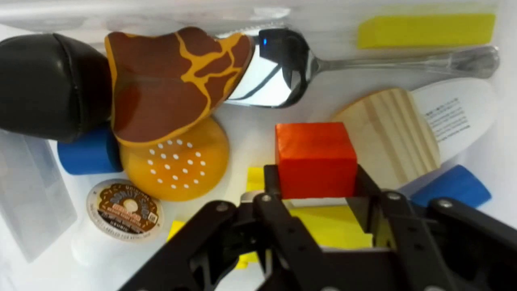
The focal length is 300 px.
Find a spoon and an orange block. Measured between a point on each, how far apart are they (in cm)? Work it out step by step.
Spoon: at (403, 64), depth ≈ 18.7 cm
Orange block: at (316, 161), depth ≈ 15.0 cm
Gap across the image ≈ 8.6 cm
Depth gap = 18.7 - 15.0 = 3.7 cm
Total distance = √(gap across the image² + depth gap²) = √(8.6² + 3.7²) = 9.4 cm
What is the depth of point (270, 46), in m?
0.176
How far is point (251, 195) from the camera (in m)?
0.144
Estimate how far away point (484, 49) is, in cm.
18.4
